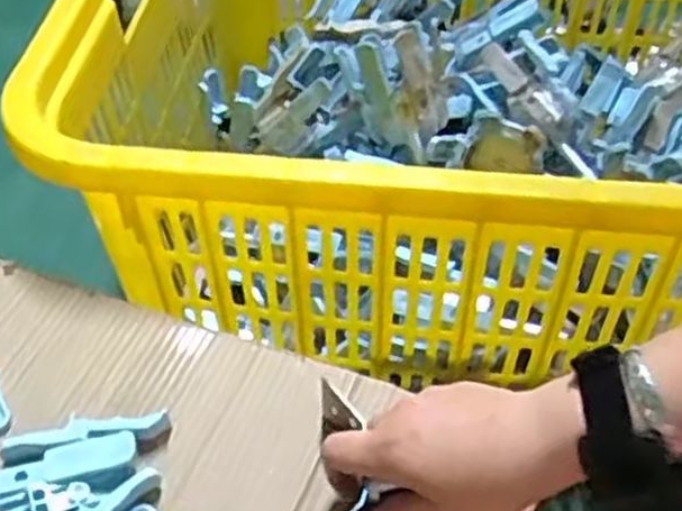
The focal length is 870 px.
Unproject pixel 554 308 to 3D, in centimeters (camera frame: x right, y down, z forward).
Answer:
(16.3, 4.0, 67.3)

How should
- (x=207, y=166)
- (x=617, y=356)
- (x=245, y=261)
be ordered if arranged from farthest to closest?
(x=245, y=261), (x=207, y=166), (x=617, y=356)

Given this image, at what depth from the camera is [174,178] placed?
557 millimetres

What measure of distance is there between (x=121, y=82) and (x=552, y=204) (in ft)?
1.40

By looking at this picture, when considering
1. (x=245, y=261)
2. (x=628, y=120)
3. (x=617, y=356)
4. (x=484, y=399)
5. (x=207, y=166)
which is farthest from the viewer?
(x=628, y=120)

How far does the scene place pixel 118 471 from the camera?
499 mm

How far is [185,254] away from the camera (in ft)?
2.23

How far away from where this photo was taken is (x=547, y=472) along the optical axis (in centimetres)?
40.3

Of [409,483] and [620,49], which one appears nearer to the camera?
[409,483]

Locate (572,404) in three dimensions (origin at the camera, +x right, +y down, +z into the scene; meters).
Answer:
(0.105, 0.068, 0.400)

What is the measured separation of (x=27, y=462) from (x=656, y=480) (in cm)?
34.0

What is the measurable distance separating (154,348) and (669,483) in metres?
0.32

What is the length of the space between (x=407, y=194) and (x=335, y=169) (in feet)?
0.16

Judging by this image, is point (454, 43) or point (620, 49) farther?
point (620, 49)

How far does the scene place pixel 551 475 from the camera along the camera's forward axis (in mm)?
404

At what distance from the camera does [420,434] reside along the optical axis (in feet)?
1.44

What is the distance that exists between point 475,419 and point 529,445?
3.2 centimetres

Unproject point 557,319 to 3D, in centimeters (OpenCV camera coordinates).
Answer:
(16.8, 5.0, 68.0)

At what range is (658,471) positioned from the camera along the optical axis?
409 mm

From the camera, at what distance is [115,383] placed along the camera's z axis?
552 mm

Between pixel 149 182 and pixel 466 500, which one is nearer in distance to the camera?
pixel 466 500

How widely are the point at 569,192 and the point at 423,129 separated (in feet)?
1.02

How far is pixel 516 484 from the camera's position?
1.346ft
